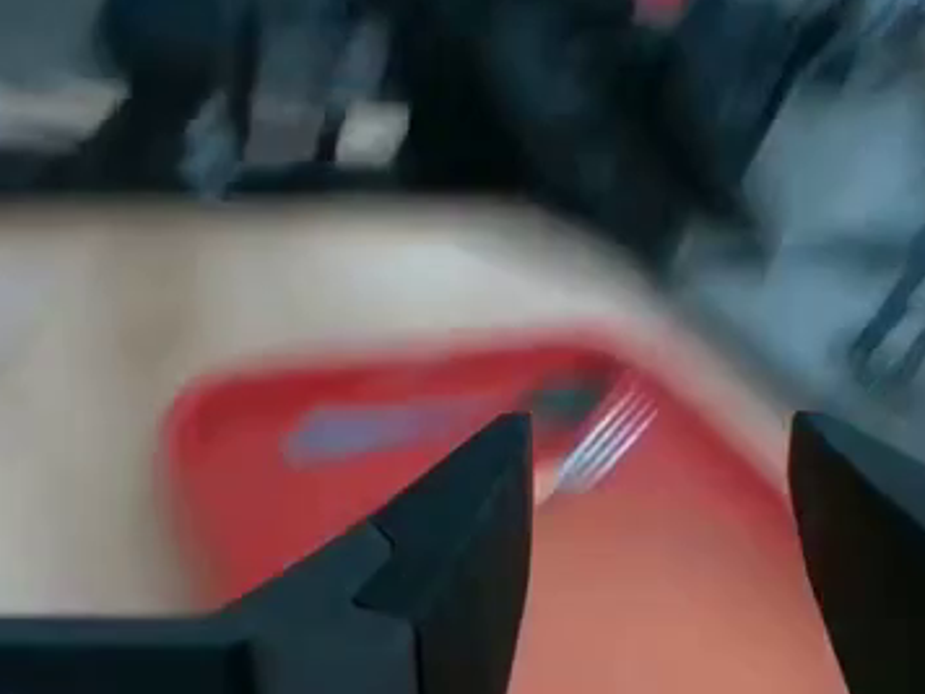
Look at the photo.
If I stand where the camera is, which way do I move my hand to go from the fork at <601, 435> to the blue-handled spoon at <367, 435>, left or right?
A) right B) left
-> B
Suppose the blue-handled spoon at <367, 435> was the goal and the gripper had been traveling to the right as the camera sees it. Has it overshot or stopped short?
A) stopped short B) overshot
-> B
